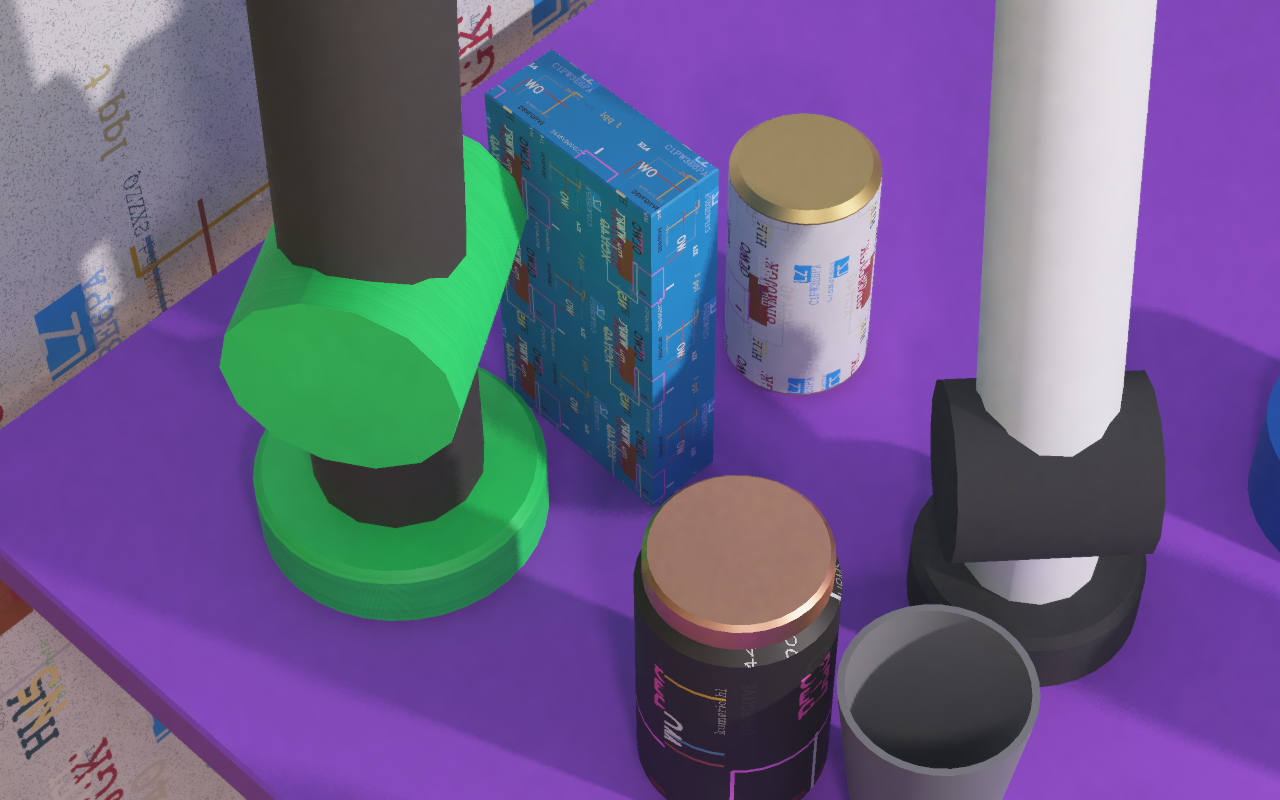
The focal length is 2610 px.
Along the viewing direction, how far away is the box @ [609, 276]? -> 106 centimeters
Along the viewing direction, how far away is the jar @ [735, 641]? -> 95 centimeters
Along the viewing direction, how far away is the can @ [800, 252]? -> 112 centimeters
Along the viewing direction, how far away is the spot at pixel [678, 131]? -> 130 centimeters
Along the viewing direction, how far away is the spot at pixel [722, 205]? -> 127 centimeters
